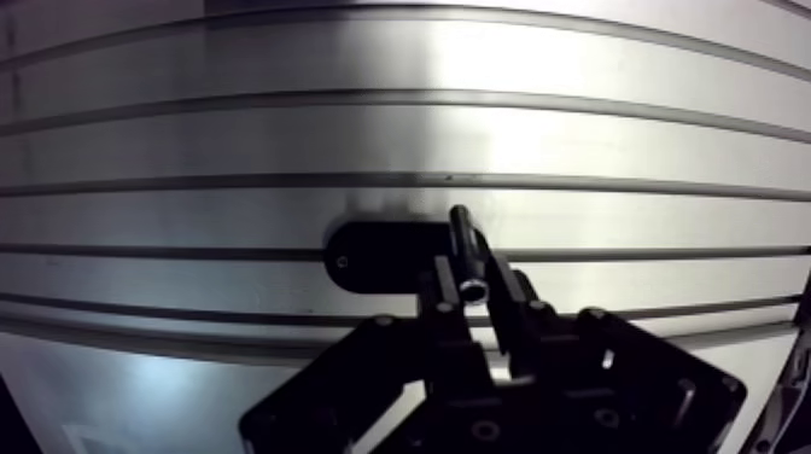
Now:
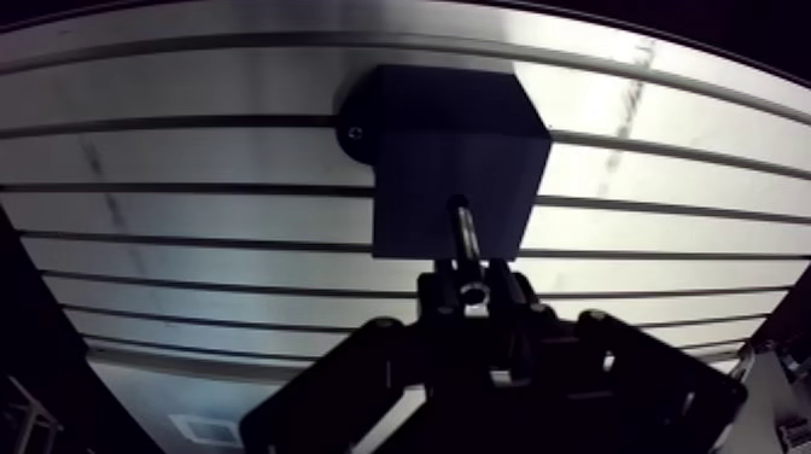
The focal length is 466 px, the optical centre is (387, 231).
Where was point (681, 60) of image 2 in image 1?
out of view
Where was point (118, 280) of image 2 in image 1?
[11, 195]
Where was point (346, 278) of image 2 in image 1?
[219, 153]
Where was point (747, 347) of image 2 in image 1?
[804, 312]
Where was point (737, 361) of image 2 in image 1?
[796, 335]
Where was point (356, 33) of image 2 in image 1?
out of view
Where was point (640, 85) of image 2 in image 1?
out of view
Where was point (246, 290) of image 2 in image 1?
[120, 190]
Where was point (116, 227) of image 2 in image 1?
[15, 113]
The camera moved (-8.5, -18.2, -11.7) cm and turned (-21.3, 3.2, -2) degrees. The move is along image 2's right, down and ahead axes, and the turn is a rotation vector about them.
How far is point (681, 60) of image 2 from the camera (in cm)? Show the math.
Same point in image 1: out of view, so can't triangulate
Depth: about 22.4 cm
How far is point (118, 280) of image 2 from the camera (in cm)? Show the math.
Same point in image 1: (11, 195)
Lens distortion: too large to triangulate
Depth: about 35.3 cm
